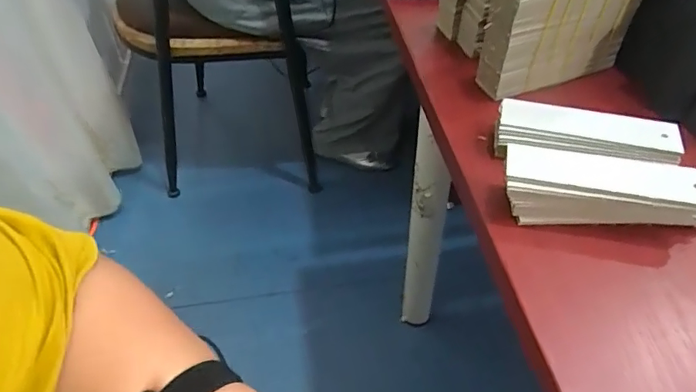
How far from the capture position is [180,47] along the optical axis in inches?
44.27

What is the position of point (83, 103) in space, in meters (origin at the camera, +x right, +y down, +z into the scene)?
(-0.684, -0.240, 1.295)

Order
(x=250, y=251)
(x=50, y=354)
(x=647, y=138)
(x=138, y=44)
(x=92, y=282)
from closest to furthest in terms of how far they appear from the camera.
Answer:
1. (x=50, y=354)
2. (x=92, y=282)
3. (x=647, y=138)
4. (x=138, y=44)
5. (x=250, y=251)

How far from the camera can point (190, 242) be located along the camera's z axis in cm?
130.5

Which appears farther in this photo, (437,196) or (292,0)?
(292,0)

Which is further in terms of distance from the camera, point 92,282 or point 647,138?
point 647,138

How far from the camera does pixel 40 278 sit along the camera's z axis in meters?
0.259

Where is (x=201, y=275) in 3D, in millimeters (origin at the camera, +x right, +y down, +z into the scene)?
(-366, 200, 1236)

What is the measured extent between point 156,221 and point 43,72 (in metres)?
0.451

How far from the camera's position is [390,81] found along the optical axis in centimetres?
122.8

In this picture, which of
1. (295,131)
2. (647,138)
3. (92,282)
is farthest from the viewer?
(295,131)

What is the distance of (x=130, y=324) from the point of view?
29.5cm

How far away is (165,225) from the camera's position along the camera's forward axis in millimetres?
1346

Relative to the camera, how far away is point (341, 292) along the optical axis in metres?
1.201

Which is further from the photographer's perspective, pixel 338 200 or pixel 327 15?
pixel 338 200

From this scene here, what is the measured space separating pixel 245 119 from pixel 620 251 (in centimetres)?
166.7

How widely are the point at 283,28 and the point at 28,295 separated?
90.5 centimetres

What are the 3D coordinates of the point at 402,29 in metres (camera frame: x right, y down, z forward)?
(0.057, -0.173, 0.515)

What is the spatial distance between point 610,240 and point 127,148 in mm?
1346

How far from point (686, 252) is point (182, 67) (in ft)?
5.118

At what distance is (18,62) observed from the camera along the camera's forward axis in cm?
104.5

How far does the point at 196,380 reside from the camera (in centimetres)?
27.7

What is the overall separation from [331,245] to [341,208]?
0.122 meters
